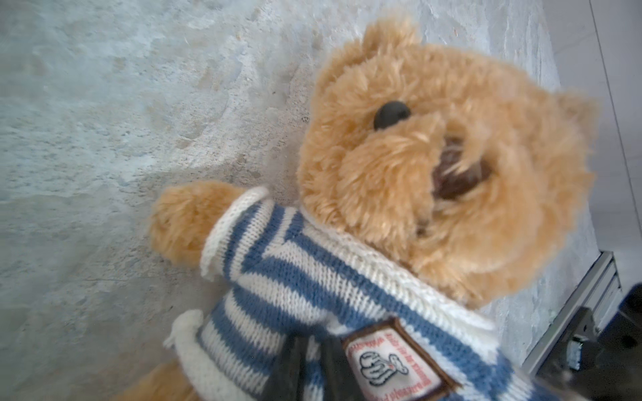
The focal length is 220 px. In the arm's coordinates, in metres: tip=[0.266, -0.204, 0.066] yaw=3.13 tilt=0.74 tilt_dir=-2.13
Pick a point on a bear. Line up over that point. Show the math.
Bear: pixel (452, 156)
Where the gripper would land: (267, 308)
Gap right in the image ≈ 0.026 m
Gap up in the image ≈ 0.063 m
Image right, in the arm's axes = (cos(yaw), sin(yaw)) = (cos(3.13), sin(3.13)) = (-1.000, 0.012)
Image up, in the arm's axes = (-sin(yaw), cos(yaw)) = (-0.012, -1.000)
Move = gap right · image right + gap up · image up = 0.026 · (-1.000, 0.012) + 0.063 · (-0.012, -1.000) = (-0.027, -0.063) m
New position = tip + move = (0.266, -0.204) + (-0.027, -0.063) = (0.239, -0.267) m
Length of the move = √((-0.027)² + (-0.063)²) = 0.069 m
Lined up already (within 0.02 m)? 0.069 ≥ 0.02, so no
